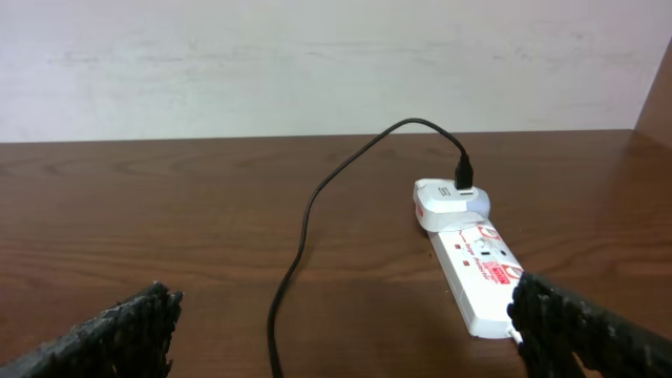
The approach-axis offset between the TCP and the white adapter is 7.0 inches.
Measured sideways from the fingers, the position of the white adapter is 5.1 inches to the right.
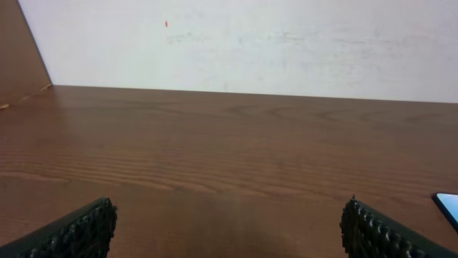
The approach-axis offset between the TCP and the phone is 6.4 inches.
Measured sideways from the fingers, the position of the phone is 11.2 inches to the right.
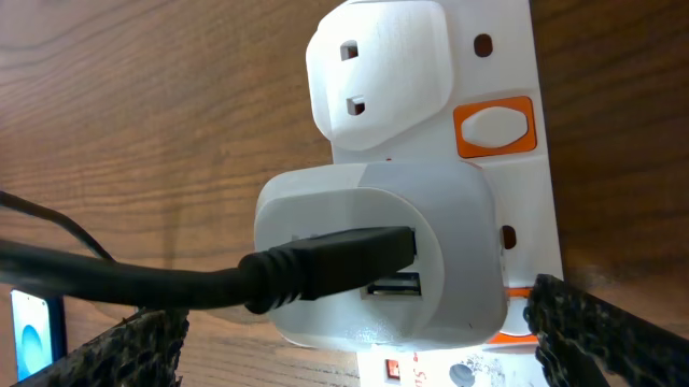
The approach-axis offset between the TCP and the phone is 5.5 inches.
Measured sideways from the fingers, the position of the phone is 9.7 inches to the left.
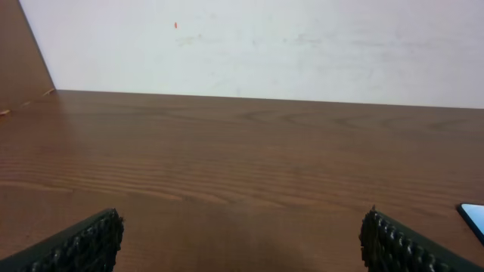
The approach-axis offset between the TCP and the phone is 6.4 inches.
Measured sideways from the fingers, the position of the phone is 11.2 inches to the right.
